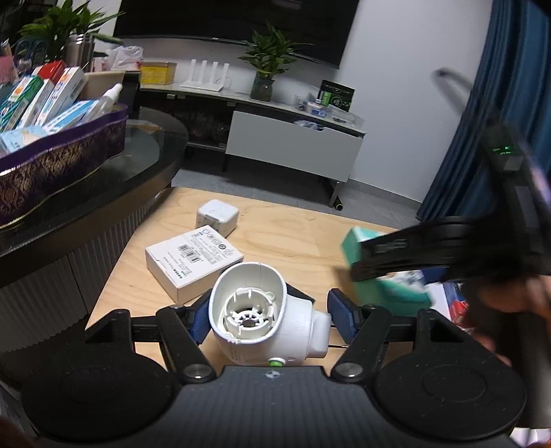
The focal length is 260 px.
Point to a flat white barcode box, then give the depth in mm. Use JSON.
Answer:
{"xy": [193, 267], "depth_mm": 214}

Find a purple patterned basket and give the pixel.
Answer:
(58, 165)

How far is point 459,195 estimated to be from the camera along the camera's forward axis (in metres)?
1.270

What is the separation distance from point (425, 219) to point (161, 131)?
1.670 metres

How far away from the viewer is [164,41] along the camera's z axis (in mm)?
1105

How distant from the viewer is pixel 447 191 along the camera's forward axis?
4.410ft

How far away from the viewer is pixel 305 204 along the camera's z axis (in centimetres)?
131.4

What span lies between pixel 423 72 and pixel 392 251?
5.461 feet

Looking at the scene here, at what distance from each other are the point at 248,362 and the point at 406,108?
1.710 meters

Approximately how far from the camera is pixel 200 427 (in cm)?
4.0

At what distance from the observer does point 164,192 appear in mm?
350

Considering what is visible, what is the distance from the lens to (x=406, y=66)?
3.813ft

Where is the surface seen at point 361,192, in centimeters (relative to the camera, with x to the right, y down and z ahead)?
(59.8, -29.0, 169.4)

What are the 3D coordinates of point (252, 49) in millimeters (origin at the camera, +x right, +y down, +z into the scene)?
(-109, -919, 1029)

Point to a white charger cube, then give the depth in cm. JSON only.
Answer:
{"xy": [217, 216], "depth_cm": 28.2}

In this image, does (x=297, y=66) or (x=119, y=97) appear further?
(x=297, y=66)

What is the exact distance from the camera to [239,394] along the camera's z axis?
0.051m

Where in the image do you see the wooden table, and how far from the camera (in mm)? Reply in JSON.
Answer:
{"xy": [293, 237], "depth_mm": 339}

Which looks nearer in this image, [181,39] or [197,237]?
[197,237]

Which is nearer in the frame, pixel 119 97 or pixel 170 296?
pixel 170 296

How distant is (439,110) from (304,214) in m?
1.578
